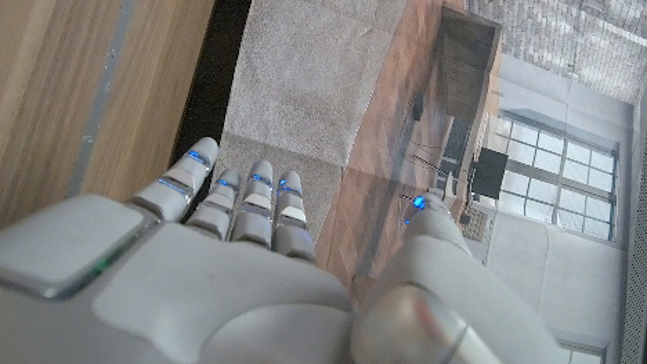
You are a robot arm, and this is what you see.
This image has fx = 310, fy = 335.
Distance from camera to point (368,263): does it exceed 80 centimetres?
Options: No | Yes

No

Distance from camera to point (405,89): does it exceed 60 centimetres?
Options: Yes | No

No

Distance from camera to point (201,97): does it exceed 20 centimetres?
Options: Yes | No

Yes

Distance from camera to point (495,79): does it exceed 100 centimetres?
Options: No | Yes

No

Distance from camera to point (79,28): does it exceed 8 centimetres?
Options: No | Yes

Yes

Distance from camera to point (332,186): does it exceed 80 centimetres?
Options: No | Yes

No

